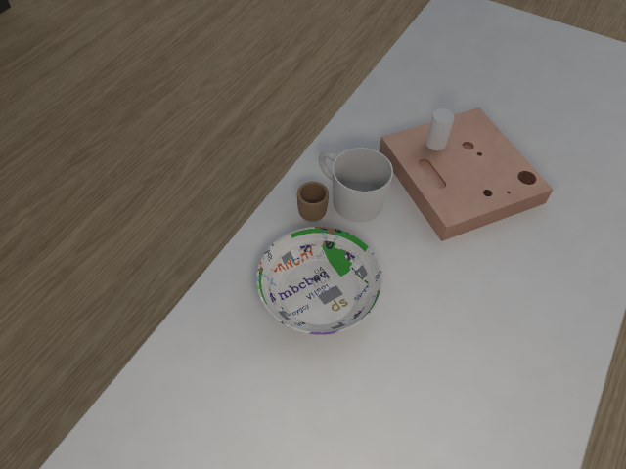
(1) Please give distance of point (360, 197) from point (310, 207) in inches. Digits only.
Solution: 2.9
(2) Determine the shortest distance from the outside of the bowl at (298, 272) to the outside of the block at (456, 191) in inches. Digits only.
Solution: 4.6
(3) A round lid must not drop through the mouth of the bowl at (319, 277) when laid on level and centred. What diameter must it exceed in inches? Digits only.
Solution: 6.1
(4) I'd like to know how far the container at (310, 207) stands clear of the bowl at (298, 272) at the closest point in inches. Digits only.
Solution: 1.6
